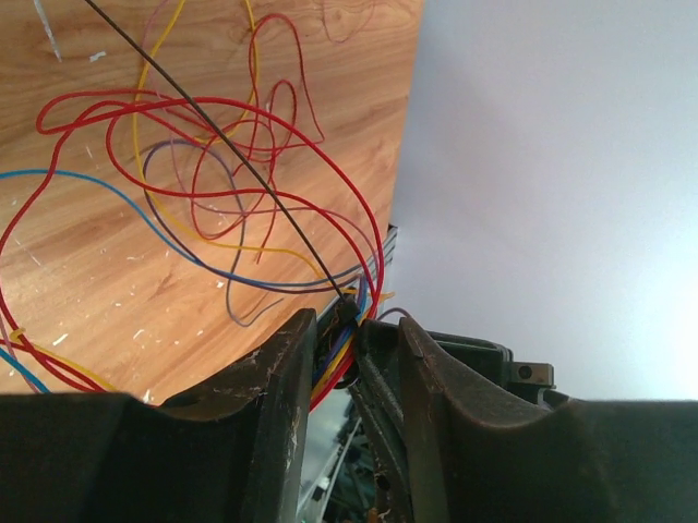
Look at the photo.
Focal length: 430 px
The fingertips would come level with the thin white scrap at (49, 32) after a forward move of 4 in.
Relative to the jaws, the side-to-side position of the thin white scrap at (49, 32) is 5 in to the left.
